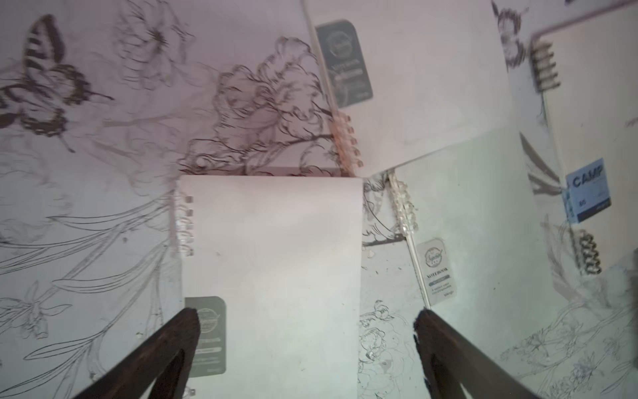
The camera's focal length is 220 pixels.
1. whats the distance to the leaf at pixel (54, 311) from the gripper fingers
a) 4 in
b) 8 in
b
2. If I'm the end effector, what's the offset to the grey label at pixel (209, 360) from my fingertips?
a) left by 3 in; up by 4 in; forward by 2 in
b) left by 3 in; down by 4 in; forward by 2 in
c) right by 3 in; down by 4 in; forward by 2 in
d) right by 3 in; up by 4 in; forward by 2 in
b
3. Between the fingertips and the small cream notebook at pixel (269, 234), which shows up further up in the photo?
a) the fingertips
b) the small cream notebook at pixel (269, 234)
b
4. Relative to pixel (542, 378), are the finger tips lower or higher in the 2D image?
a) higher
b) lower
a
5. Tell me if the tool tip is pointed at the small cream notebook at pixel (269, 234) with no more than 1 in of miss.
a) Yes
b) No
b
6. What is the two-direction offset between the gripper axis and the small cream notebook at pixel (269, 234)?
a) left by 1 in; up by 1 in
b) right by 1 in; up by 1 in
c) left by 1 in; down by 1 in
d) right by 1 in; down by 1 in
c
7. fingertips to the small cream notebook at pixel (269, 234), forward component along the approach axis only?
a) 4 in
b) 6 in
a
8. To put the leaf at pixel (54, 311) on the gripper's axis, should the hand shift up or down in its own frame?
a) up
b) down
b
